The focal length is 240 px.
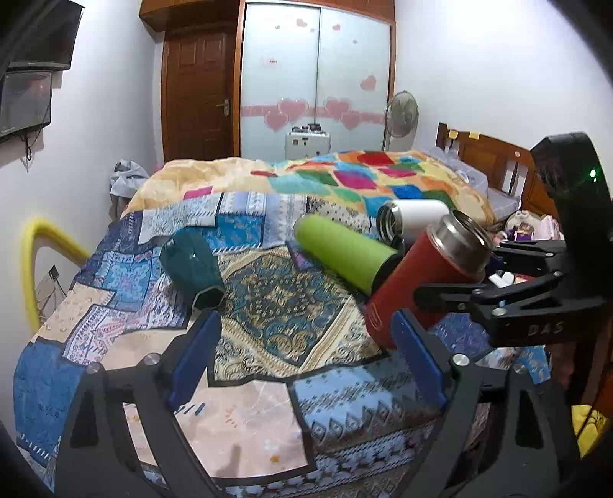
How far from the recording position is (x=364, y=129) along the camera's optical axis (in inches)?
83.92

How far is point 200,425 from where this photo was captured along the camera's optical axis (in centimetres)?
13.8

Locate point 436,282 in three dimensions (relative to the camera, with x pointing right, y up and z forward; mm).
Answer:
(86, -24, 138)

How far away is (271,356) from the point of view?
215 millimetres

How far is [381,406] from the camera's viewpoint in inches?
6.17

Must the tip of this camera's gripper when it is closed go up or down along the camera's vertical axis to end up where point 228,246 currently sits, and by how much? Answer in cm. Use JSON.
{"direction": "up", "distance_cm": 3.6}

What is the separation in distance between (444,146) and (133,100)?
2.77 m

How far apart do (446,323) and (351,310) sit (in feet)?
0.41

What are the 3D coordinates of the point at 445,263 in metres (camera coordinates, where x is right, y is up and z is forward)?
(0.087, -0.010, 0.130)

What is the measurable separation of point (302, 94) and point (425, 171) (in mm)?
1458

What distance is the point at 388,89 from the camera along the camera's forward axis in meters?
1.95

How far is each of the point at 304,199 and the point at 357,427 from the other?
560mm

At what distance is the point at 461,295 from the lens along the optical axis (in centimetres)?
11.8

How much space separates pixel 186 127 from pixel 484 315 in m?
2.96

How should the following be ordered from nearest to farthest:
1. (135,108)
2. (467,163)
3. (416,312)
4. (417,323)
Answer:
1. (417,323)
2. (416,312)
3. (467,163)
4. (135,108)

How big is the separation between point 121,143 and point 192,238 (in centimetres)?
196.8

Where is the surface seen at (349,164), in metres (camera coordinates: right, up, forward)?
(0.189, 0.372, 1.011)

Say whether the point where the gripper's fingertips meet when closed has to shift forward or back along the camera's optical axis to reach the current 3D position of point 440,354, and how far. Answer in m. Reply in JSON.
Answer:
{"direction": "back", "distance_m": 0.059}

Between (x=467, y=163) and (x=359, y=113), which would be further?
(x=359, y=113)

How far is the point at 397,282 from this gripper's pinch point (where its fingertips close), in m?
0.08

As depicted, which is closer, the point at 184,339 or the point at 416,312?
the point at 184,339

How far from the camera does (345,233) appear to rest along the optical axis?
320mm

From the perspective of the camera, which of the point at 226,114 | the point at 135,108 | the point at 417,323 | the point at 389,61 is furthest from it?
the point at 226,114

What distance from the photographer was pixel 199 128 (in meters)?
2.26

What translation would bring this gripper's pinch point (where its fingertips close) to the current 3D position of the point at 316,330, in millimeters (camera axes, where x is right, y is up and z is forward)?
(10, -56, 115)

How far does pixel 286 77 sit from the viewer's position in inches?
68.26
